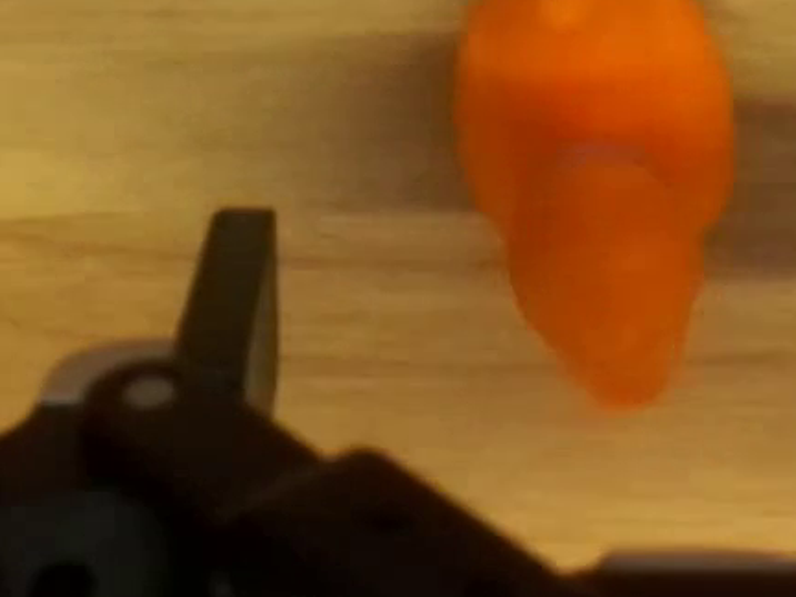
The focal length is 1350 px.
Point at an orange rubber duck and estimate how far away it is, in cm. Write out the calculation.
Position in the image: (596, 70)
Edge pixels: (463, 171), (734, 171)
Apparent size = 734 - 463 = 271 px
True size ~ 3.6 cm
Depth = focal length * true size / apparent size = 1350 * 3.6 / 271 = 17.9 cm
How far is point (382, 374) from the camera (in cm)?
22.4
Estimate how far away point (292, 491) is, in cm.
9.4
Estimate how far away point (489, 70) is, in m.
0.178
